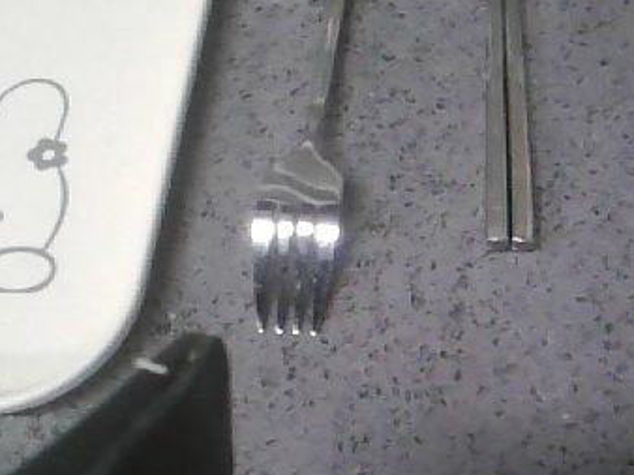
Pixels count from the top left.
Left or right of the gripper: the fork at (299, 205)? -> It's left for the fork at (299, 205).
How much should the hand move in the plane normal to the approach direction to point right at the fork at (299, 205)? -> The gripper should go 45 millimeters left and 40 millimeters down.
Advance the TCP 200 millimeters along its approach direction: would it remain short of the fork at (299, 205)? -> No
